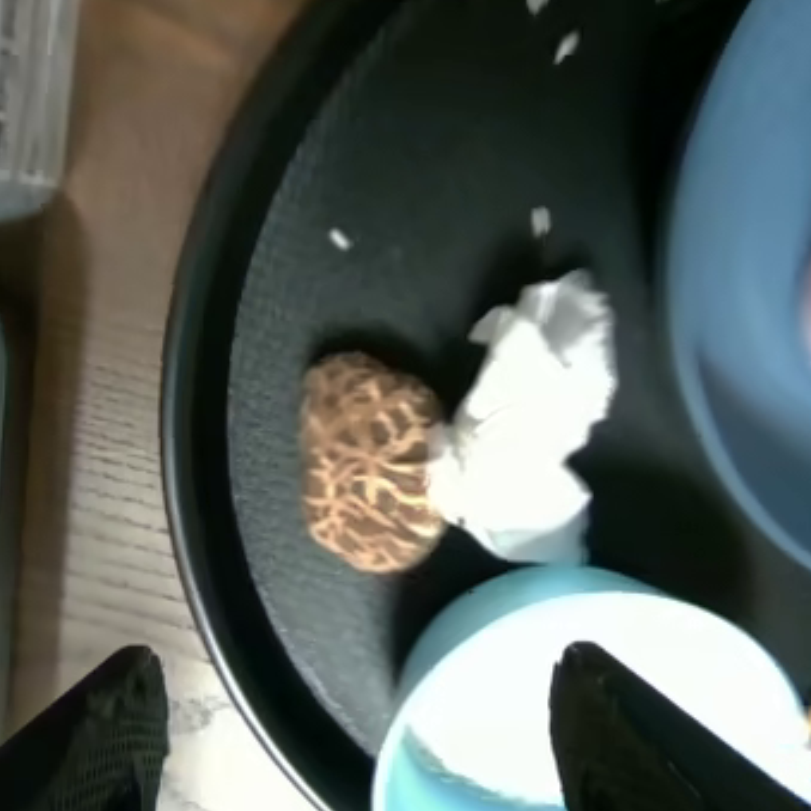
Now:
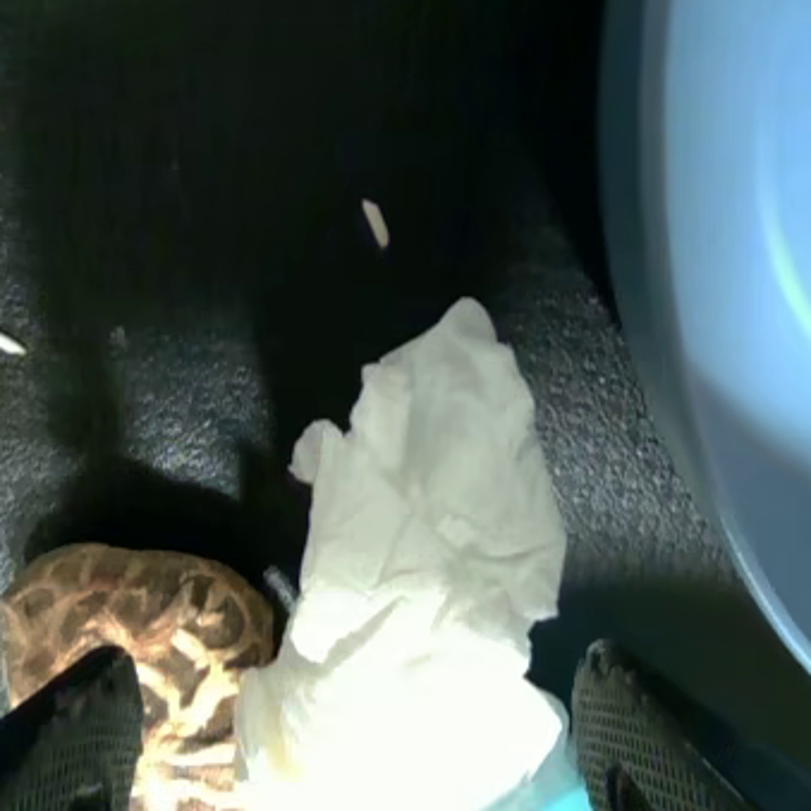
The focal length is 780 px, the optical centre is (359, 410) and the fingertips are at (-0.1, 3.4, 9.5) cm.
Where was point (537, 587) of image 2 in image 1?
[598, 405]
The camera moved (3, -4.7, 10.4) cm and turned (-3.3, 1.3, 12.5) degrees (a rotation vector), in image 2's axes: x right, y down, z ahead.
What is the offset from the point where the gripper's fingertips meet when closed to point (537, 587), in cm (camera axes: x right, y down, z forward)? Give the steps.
Same point in image 1: (598, 405)
Lens distortion: small
Corrected for the turn = (598, 405) rotated by (3.3, -1.3, -12.5) degrees = (568, 311)
Shift in y = 311 - 587 = -276 px
Pixels from centre = 311 - 410 = -99 px
Depth = (focal length · move down - pixels from centre · move ahead) / shift = (780 · (-4.7) - (-99) · 10.4) / (-276) = (-3666 - (-1029.6)) / (-276) = -2636.4 / (-276) = 9.6 cm
Right of the camera = (x - centre x) · depth / focal length = (537 - 359) · 9.6 / 780 = 2.2 cm
Down from the camera = (y - centre y) · depth / focal length = (587 - 410) · 9.6 / 780 = 2.2 cm
From the fingertips = (right, down, depth) - fingertips = (2.2, 2.2, 9.6) - (-0.1, 3.4, 9.5) = (2.3, -1.2, 0.1) cm
Between the fingers? maybe
